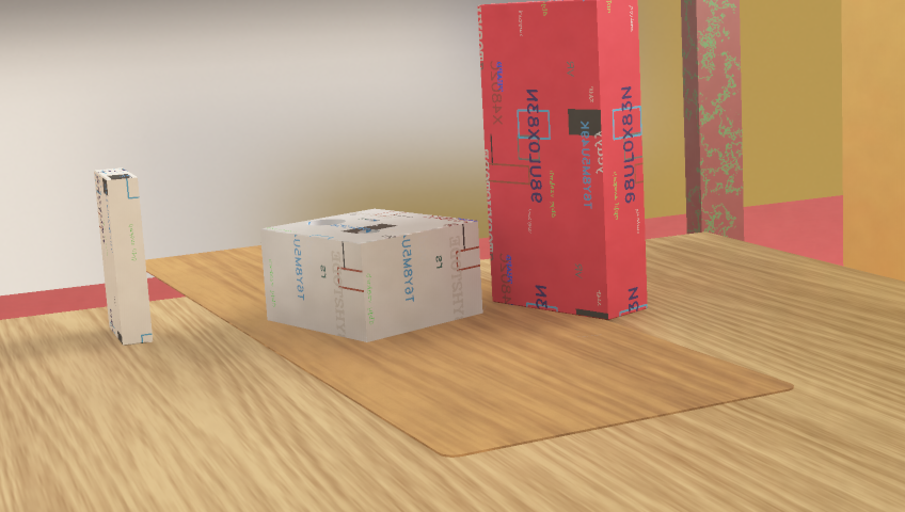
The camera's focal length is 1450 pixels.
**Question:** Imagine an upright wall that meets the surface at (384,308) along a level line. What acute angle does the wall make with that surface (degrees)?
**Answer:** ~0 deg

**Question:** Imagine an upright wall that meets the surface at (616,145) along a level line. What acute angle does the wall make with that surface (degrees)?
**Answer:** ~0 deg

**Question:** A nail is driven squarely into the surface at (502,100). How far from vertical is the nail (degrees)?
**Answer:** ~90 deg

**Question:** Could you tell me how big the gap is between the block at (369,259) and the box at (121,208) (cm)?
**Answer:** ~8.2 centimeters

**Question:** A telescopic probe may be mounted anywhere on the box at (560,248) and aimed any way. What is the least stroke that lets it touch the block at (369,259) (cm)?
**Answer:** ~2.8 centimeters

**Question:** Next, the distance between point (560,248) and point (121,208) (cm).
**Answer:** ~29.0 centimeters

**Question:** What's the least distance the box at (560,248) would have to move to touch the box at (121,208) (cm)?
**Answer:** ~23.6 centimeters

